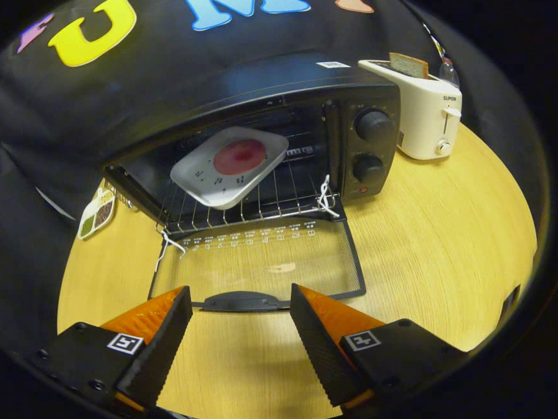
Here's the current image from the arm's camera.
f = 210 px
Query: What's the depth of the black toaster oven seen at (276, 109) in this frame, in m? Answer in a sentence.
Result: The black toaster oven seen at (276, 109) sits 0.149 m from the camera.
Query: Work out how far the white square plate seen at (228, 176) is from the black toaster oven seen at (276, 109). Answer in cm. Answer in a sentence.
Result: The 3D distance between the white square plate seen at (228, 176) and the black toaster oven seen at (276, 109) comes to 13.8 cm.
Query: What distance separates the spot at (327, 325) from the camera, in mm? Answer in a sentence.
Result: The distance between the lens and the spot at (327, 325) is 89 mm.
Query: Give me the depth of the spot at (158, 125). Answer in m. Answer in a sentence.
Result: The camera sees the spot at (158, 125) at a depth of 0.158 m.
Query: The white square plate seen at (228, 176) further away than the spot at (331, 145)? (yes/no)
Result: yes
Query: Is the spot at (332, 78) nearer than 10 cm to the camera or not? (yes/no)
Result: no
